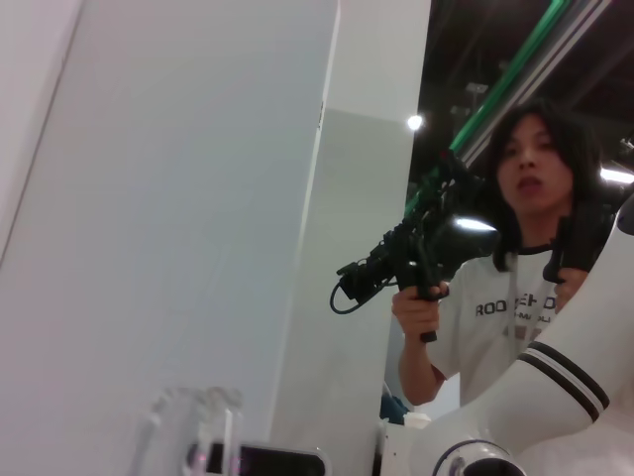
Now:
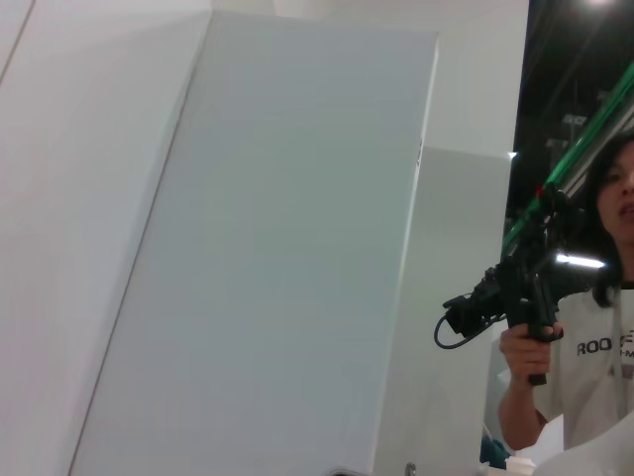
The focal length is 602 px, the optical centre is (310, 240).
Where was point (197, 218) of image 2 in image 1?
[82, 180]
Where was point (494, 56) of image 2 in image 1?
[401, 20]
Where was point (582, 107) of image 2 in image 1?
[485, 76]
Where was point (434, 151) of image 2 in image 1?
[338, 114]
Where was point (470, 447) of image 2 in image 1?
[370, 403]
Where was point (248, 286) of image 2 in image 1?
[138, 253]
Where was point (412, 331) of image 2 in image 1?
[317, 295]
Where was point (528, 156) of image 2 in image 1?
[433, 122]
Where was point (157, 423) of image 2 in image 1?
[38, 399]
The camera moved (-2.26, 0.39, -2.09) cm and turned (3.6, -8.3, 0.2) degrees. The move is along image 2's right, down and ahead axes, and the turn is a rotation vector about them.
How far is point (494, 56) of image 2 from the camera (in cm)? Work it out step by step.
Match in image 1: (401, 20)
Lens distortion: small
With the camera's turn undone = (401, 20) rotated by (-3.6, 8.3, -0.2) degrees = (489, 55)
Shift in x = 489 - 494 = -5 px, too small to triangulate
Estimated depth ≈ 211.3 cm
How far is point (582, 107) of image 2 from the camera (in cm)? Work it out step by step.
Match in image 1: (485, 76)
Lens distortion: small
With the camera's turn undone = (485, 76) rotated by (-3.6, 8.3, -0.2) degrees = (580, 108)
Shift in x = 580 - 582 = -2 px, too small to triangulate
Estimated depth ≈ 415.8 cm
